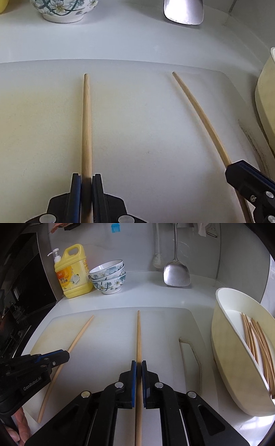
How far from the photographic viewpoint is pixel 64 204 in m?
0.083

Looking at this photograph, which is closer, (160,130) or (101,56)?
(160,130)

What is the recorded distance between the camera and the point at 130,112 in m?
0.178

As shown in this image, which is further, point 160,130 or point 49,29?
point 49,29

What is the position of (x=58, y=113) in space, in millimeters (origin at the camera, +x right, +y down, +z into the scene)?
(-62, 2, 154)

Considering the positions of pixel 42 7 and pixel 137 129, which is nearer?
pixel 137 129

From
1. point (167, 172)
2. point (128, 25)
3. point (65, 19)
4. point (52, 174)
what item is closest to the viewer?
point (52, 174)

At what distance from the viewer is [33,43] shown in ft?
0.739

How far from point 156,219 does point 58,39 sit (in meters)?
0.234

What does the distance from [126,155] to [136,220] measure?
0.075 metres

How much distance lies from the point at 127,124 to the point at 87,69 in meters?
0.073

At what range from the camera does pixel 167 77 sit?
0.752 feet

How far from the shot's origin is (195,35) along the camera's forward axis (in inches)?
14.91

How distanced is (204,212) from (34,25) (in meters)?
0.307

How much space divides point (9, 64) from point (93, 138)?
0.390ft

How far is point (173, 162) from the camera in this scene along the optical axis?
0.522 feet

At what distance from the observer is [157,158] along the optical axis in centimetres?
15.7

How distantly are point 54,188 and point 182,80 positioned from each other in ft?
0.591

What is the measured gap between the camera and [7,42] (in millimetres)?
214

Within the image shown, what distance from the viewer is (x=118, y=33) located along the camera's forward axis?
291 millimetres

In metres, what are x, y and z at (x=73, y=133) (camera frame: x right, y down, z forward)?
(-0.048, 0.016, 0.147)

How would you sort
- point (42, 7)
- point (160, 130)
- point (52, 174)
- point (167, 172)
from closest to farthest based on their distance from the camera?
point (52, 174)
point (167, 172)
point (160, 130)
point (42, 7)

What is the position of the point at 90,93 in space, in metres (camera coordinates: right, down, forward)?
(-0.041, -0.016, 0.177)
